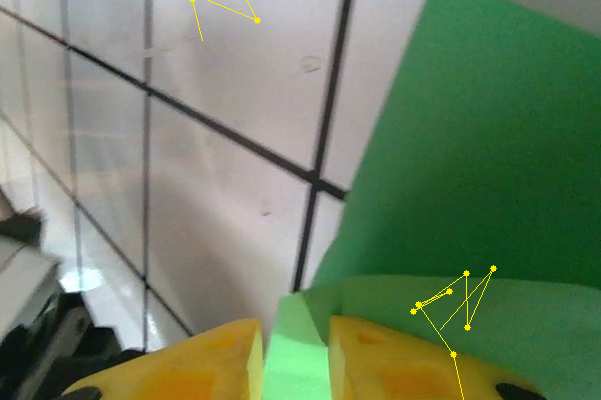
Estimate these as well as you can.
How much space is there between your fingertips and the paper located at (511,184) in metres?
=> about 0.052 m
